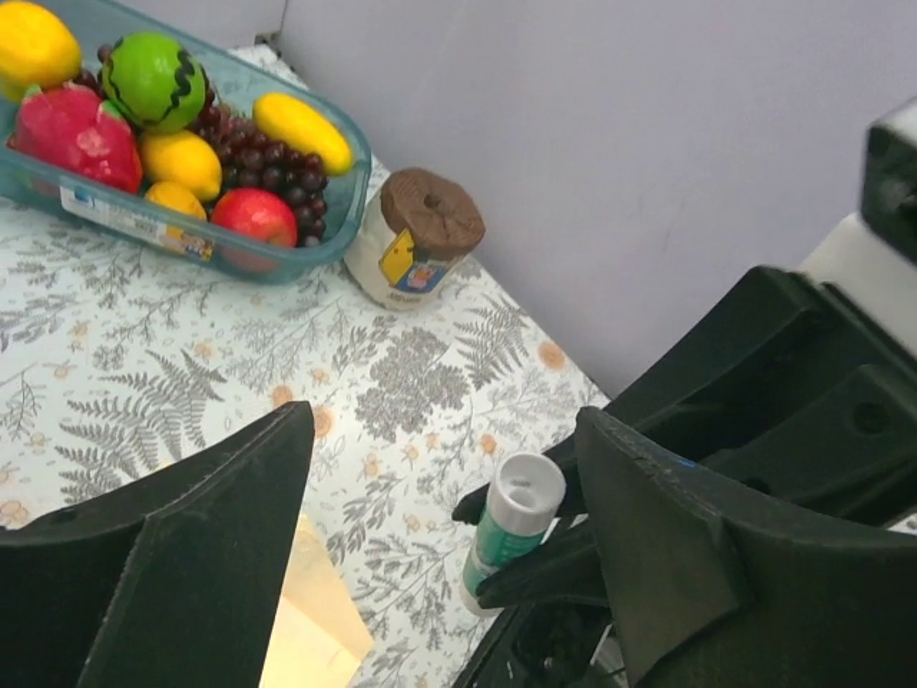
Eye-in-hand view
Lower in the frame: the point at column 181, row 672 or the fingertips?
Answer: the point at column 181, row 672
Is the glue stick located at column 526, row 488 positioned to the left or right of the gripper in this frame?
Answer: right
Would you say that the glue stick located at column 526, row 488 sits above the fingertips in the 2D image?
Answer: no
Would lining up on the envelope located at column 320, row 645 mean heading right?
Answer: no
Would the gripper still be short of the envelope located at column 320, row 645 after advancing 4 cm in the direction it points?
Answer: no
